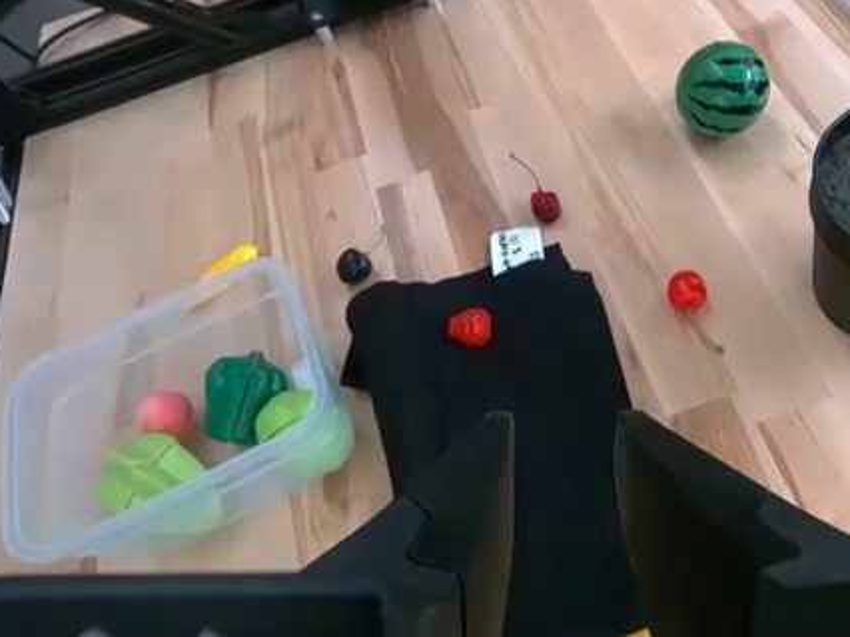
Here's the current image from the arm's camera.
- Which way would a fan aimed from the red berry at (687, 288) at the pepper at (244, 378) push the air, right or left as seen by the camera?
a: right
b: left
- b
- To move the view from the red berry over to the pepper at (244, 378), should the camera pan left or right?
a: left
b: right
- a
